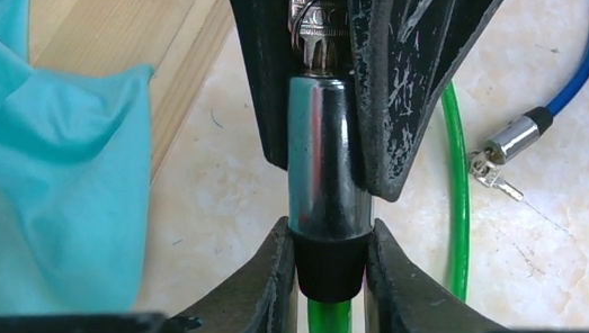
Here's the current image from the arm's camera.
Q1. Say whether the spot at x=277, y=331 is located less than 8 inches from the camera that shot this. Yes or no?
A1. yes

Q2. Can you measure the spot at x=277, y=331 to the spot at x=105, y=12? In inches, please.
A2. 16.6 inches

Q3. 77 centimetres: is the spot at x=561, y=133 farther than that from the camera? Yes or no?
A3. no

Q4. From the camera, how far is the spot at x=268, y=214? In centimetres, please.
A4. 37.9 centimetres

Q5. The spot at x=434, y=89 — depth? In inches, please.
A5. 4.6 inches

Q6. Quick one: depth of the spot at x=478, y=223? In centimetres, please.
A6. 37.1 centimetres

